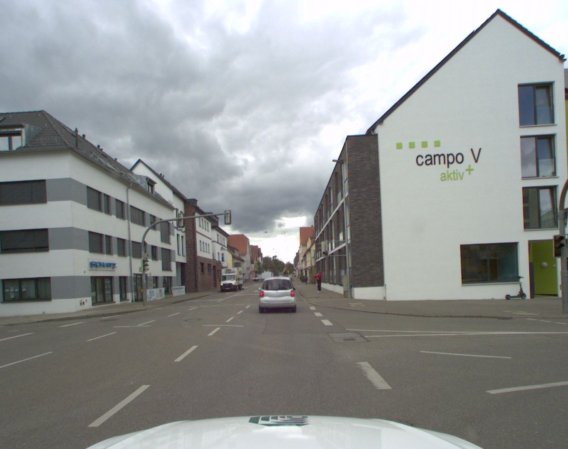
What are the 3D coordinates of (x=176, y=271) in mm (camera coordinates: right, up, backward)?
(-11592, -4990, -38061)

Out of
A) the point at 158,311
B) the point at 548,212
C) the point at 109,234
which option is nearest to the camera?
the point at 158,311

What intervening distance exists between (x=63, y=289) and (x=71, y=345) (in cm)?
1341

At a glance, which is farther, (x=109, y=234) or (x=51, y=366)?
(x=109, y=234)

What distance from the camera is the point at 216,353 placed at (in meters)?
6.97

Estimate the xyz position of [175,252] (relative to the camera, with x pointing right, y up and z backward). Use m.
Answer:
(-11.71, -3.05, -38.48)

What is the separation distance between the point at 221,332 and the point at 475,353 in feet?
20.6

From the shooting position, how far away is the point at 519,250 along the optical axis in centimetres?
2090

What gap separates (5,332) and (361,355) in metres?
13.2

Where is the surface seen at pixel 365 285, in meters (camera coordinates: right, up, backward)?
(4.72, -3.51, -20.84)

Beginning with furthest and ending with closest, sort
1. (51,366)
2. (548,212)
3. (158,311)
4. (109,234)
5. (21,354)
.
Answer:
(109,234) → (548,212) → (158,311) → (21,354) → (51,366)

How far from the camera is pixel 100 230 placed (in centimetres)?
2347

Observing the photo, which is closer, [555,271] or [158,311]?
[158,311]

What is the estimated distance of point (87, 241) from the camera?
21.8m

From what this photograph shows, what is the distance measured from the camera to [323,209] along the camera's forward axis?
4031 cm

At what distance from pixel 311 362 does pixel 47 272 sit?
19.6 metres

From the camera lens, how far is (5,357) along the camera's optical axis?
7.38 meters

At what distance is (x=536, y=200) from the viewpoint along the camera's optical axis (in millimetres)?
23339

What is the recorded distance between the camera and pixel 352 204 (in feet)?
70.5

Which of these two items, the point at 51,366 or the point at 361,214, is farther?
the point at 361,214

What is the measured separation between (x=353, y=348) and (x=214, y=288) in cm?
4603

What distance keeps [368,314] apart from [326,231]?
2138 centimetres

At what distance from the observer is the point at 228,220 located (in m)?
24.0
